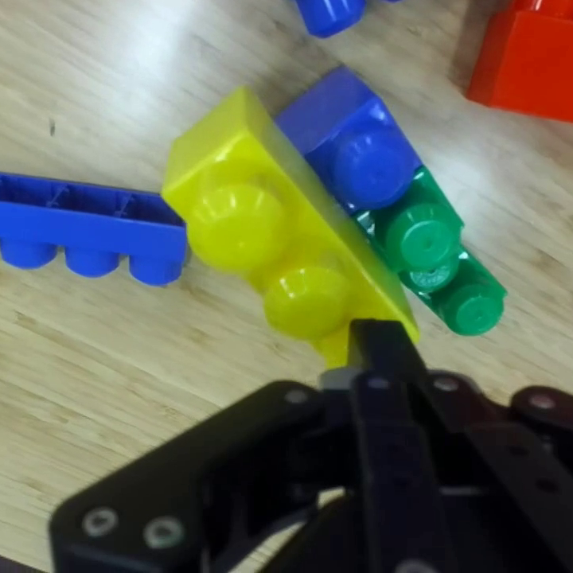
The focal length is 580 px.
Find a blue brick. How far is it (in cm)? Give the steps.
Location: (48, 216)
Endpoints: (39, 266), (50, 179)
Apparent size = √((50 − 39)² + (266 − 179)²) = 88 px
Physical size ≈ 4.5 cm
Distance = focal length × physical size / apparent size = 580 × 4.5 / 88 = 29.7 cm
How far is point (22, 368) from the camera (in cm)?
35.8
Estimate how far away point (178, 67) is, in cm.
27.0
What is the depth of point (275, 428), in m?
0.109
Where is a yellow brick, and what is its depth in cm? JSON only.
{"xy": [280, 230], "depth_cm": 16.6}
